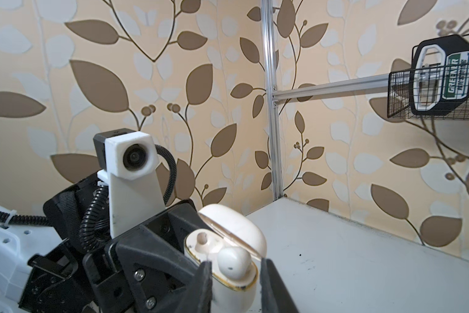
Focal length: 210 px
A gripper closing on the white earbud at (x=233, y=257) needs an opening of about 0.018 m.
From the white earbud at (x=233, y=257) to the white charging case at (x=235, y=231) it is 0.016 m.
